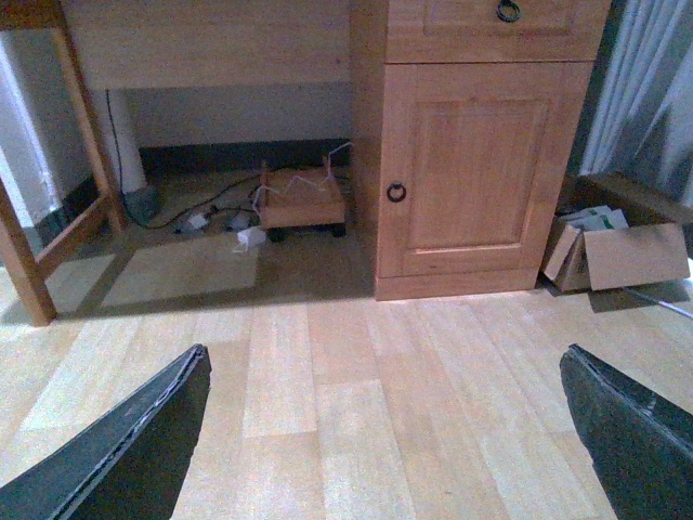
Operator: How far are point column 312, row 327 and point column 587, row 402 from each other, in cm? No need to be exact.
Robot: roughly 90 centimeters
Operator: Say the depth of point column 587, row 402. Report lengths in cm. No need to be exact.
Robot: roughly 9 centimeters
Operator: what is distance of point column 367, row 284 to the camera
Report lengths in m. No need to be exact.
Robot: roughly 1.12 meters
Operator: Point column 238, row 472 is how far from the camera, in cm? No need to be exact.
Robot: roughly 67 centimeters
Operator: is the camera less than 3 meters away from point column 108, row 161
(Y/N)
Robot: Y
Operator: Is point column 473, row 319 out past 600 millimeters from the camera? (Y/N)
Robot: Y
